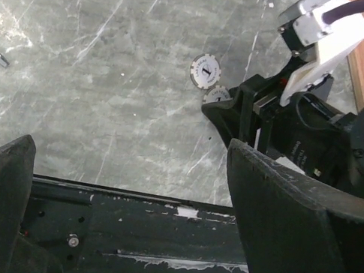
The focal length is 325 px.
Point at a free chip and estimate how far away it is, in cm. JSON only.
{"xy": [205, 70], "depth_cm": 36.8}
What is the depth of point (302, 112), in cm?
25.2
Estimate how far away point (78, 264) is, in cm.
33.5
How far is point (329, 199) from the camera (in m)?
0.080
